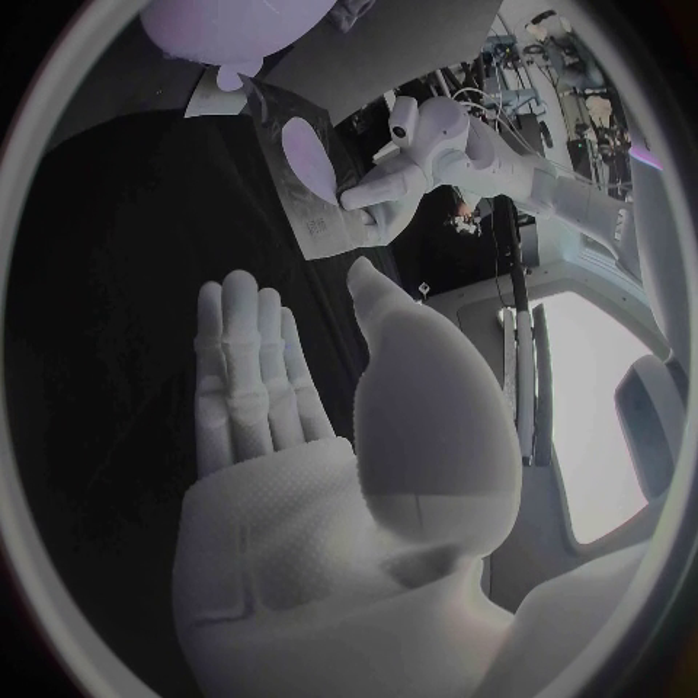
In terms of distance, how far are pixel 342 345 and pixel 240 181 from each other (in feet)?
2.90

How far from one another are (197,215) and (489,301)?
9.387ft

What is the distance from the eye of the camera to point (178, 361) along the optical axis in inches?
15.93

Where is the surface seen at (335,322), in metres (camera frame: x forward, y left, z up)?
(1.151, 0.050, 0.125)

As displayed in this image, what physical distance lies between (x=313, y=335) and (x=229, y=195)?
0.63 meters

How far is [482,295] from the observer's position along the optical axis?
224.0 cm

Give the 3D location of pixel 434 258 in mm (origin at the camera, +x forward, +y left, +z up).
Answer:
(2653, -1369, 1094)

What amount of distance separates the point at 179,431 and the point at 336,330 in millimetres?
900

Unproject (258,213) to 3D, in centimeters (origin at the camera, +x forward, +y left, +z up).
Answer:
(70.1, 36.0, 45.6)

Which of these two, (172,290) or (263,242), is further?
(263,242)

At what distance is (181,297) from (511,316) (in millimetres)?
967

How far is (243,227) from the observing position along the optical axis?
63.2cm

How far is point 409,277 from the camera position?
9.679ft

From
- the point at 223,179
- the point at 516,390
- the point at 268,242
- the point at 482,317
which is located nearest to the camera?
the point at 516,390

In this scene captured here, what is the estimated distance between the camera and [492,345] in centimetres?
166.1

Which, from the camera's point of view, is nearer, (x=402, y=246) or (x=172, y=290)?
(x=172, y=290)

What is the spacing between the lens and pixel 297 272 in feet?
2.94

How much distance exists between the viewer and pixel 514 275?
19.16 inches

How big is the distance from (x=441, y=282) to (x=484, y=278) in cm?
69.2

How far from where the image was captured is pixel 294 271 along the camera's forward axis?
877 mm

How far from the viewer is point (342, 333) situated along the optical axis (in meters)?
1.21

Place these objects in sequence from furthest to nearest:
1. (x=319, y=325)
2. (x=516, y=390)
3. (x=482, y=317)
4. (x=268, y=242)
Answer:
1. (x=482, y=317)
2. (x=319, y=325)
3. (x=268, y=242)
4. (x=516, y=390)

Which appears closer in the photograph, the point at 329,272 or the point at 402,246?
the point at 329,272
